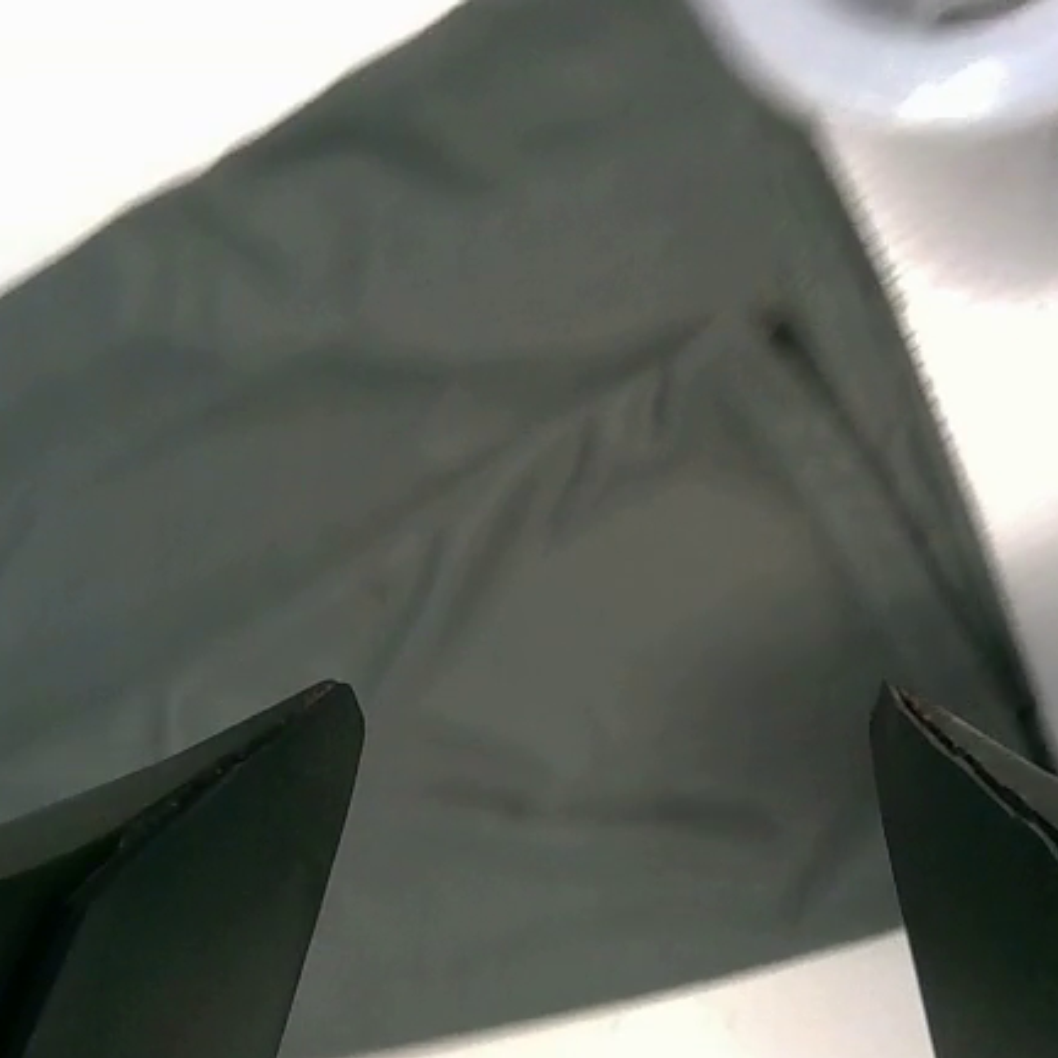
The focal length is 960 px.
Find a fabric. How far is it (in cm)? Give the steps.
Pixel: (493, 405)
Edge pixels: (237, 153), (537, 1016)
Size in the image = sqrt((537 - 237)^2 + (1016 - 153)^2) = 914 px
True size ≈ 28.1 cm
Distance from the camera = focal length * true size / size in the image = 960 * 28.1 / 914 = 29.5 cm
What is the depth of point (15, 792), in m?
0.366
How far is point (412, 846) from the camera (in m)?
0.307
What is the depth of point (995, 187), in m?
0.221
